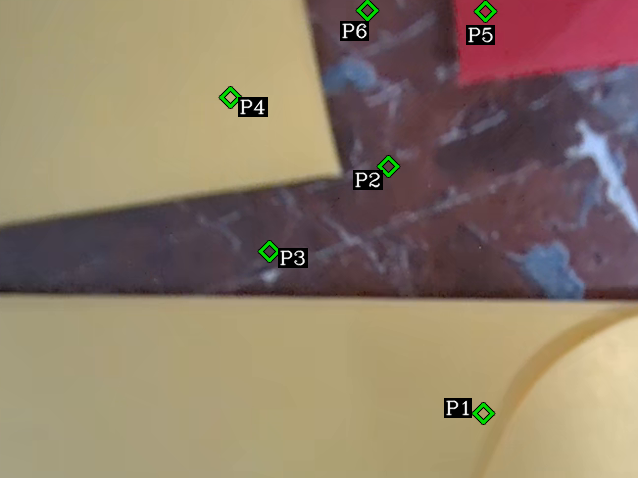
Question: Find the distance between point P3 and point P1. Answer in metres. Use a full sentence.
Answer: The distance separating point P3 and point P1 is roughly 0.030 m.

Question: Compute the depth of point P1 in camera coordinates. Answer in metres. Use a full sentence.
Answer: Relative to the camera, point P1 sits at a depth of 0.074 m.

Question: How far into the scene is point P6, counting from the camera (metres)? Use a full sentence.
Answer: Point P6 is at a depth of 0.070 m.

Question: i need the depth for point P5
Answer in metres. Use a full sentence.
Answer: From the look of it, point P5 is 0.064 m from the camera.

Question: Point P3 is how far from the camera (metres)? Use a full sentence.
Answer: In camera coordinates, point P3 has a depth of 0.077 m.

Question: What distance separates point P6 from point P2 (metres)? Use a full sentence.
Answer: Going straight from point P6 to point P2 covers 0.014 m.

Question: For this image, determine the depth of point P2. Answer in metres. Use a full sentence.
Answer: The estimated depth of point P2 from the camera is 0.072 m.

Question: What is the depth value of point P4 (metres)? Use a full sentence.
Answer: From the viewpoint of this photo, point P4 is 0.073 m away.

